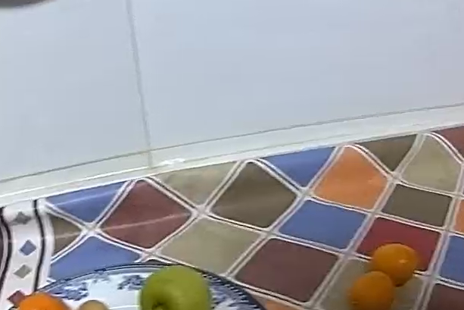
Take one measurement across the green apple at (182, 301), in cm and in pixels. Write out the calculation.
Actual size ≈ 4.8 cm
Endpoints: (139, 301), (211, 301)
Apparent size = 211 - 139 = 72 px
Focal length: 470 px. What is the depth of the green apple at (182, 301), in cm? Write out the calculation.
Distance = focal length × actual size / apparent size = 470 × 4.8 / 72 = 31.3 cm
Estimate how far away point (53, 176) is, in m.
0.450
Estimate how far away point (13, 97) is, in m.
0.405
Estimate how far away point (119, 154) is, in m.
0.455
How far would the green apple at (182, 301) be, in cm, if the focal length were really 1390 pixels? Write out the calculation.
Distance = focal length × actual size / apparent size = 1390 × 4.8 / 72 = 92.7 cm
